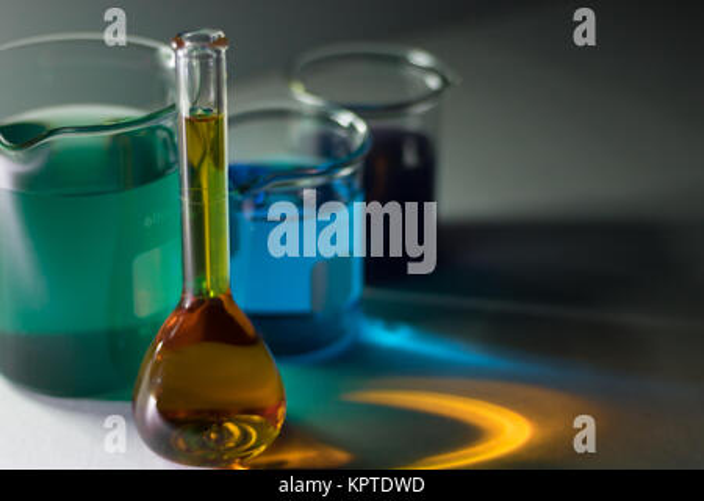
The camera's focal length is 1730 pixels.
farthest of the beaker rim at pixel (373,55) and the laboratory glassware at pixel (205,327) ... The beaker rim.
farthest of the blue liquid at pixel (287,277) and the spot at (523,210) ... The spot at (523,210).
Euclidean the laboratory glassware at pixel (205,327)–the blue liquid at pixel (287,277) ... 5.9 centimetres.
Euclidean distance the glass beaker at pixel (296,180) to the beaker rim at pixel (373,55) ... 13.6 centimetres.
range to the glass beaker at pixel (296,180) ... 58.3 centimetres.
